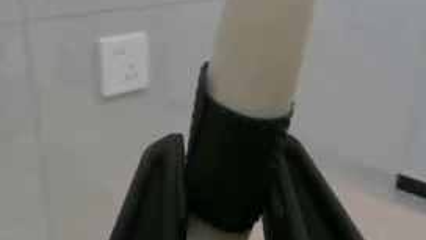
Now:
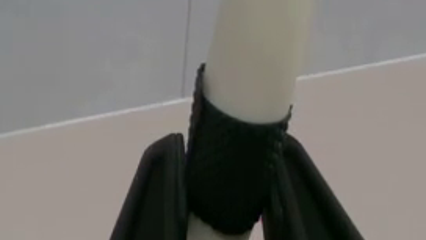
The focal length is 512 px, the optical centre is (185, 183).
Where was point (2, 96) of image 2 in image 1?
out of view
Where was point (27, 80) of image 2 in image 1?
out of view
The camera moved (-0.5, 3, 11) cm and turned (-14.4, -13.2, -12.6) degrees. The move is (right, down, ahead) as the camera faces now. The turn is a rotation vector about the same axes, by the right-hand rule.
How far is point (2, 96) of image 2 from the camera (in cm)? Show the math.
Match in image 1: out of view, so can't triangulate
Depth ≈ 61.0 cm
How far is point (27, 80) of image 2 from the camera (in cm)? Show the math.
Match in image 1: out of view, so can't triangulate
Depth ≈ 60.9 cm
